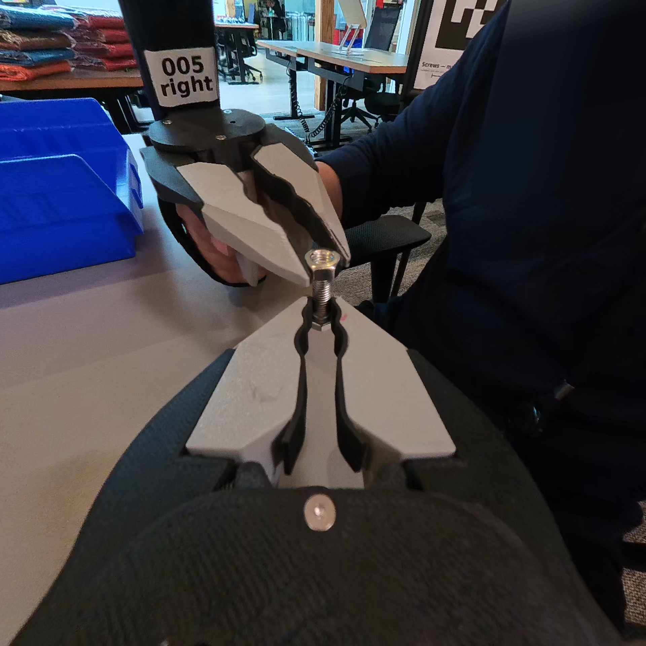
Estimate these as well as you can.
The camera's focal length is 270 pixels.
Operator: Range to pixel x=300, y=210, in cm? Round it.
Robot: 15
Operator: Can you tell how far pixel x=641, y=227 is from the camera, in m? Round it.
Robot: 0.18
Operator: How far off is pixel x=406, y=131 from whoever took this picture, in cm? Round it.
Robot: 32
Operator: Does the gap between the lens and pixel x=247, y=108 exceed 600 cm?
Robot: No.
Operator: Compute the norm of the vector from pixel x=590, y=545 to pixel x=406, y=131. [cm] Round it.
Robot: 48
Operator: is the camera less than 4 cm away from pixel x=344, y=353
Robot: No.
